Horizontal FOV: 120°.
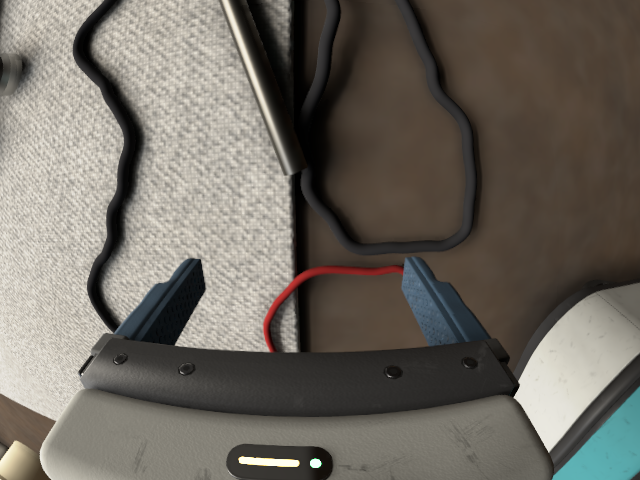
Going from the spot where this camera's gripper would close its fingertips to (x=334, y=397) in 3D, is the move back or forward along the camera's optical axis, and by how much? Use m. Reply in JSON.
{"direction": "back", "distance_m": 0.103}

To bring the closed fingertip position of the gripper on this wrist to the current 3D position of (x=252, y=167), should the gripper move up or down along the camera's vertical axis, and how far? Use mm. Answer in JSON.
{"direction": "up", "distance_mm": 83}

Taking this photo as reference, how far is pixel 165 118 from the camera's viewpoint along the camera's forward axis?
0.790ft

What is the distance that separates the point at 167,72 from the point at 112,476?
291mm

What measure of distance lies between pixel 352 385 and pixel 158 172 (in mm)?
273

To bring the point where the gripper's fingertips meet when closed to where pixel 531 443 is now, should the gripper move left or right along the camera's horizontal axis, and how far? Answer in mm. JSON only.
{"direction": "right", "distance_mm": 52}

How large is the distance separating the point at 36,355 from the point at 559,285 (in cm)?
88.4

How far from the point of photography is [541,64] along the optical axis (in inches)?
9.14

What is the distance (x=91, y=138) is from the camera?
0.792 ft

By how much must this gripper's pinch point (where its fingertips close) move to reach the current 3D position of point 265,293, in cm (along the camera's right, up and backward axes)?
(-4.7, -3.7, -14.7)

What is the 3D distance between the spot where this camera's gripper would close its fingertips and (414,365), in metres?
0.10

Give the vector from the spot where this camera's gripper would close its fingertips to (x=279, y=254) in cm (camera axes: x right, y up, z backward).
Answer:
(-3.0, 0.5, -13.1)

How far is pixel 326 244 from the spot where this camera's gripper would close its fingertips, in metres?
0.14

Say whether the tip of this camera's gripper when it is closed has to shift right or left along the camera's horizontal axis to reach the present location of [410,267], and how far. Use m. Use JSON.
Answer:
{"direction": "right", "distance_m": 0.056}

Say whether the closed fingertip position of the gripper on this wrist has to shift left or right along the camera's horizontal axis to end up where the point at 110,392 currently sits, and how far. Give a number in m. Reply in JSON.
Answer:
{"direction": "left", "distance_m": 0.042}

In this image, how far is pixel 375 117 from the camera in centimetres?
26.0

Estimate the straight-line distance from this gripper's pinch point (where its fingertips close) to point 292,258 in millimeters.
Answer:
134

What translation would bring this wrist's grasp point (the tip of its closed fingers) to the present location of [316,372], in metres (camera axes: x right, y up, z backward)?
(0.009, -0.013, 0.095)

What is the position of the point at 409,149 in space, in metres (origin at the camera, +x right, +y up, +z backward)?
(0.085, 0.086, -0.271)

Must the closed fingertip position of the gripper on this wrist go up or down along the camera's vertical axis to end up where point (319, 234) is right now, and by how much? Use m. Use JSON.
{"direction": "up", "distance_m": 0.024}
